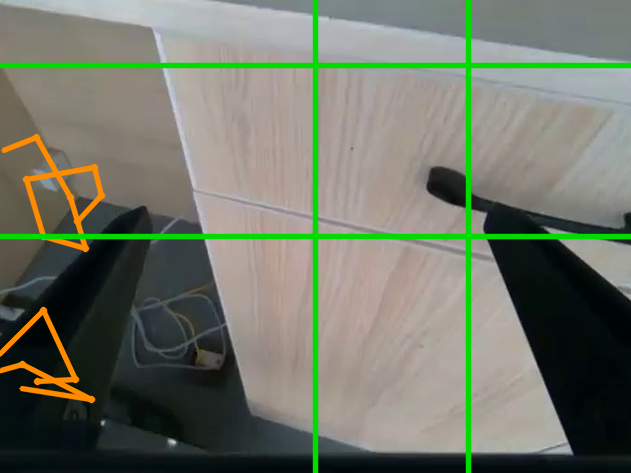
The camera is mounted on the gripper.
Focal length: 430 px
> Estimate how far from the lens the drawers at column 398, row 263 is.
The depth of the drawers at column 398, row 263 is 373 millimetres.
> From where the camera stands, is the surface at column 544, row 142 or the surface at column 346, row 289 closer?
When the surface at column 544, row 142 and the surface at column 346, row 289 are compared by distance to the camera, the closer is the surface at column 544, row 142.
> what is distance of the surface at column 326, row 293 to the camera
The photo places the surface at column 326, row 293 at a depth of 464 millimetres.
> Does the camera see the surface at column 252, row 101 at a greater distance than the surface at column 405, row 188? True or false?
False
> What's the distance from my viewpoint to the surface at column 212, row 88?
Along the camera's viewing axis, the surface at column 212, row 88 is 246 millimetres out.
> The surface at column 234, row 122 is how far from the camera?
From the look of it, the surface at column 234, row 122 is 267 millimetres from the camera.
